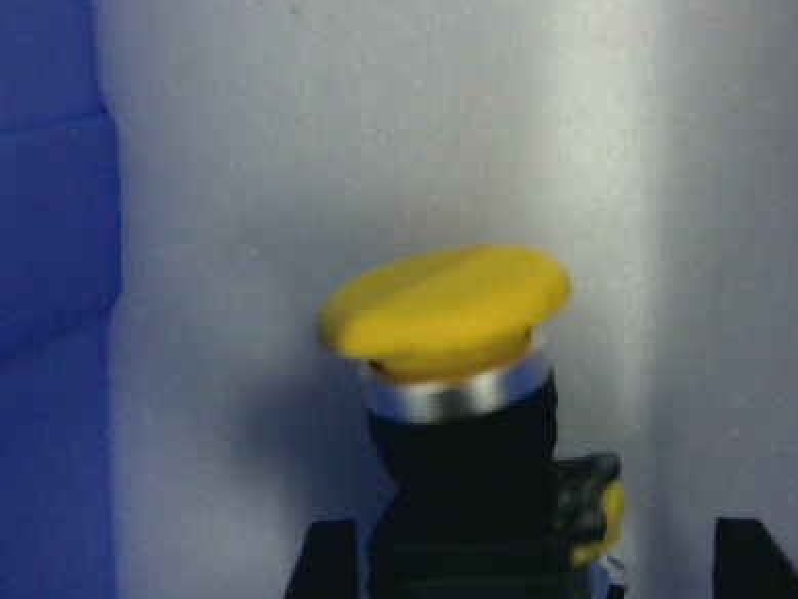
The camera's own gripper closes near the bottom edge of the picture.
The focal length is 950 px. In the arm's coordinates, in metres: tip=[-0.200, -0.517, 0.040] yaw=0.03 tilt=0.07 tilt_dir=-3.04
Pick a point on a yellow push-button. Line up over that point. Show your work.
Yellow push-button: pixel (456, 310)
Going straight down, the gripper lands at: (533, 571)
Error right in the picture: about -0.011 m
Error up in the picture: about 0.048 m
Picture right, in the arm's axes = (cos(yaw), sin(yaw)) = (cos(0.03), sin(0.03)) = (1.000, 0.030)
Picture up, in the arm's axes = (-sin(yaw), cos(yaw)) = (-0.030, 1.000)
Move = error right * picture right + error up * picture up = -0.011 * (1.000, 0.030) + 0.048 * (-0.030, 1.000) = (-0.012, 0.048) m
New position = tip + move = (-0.200, -0.517) + (-0.012, 0.048) = (-0.212, -0.469) m
Length of the move = sqrt((-0.012)^2 + 0.048^2) = 0.049 m
Lined up already (within 0.02 m)? 0.049 >= 0.02, so no
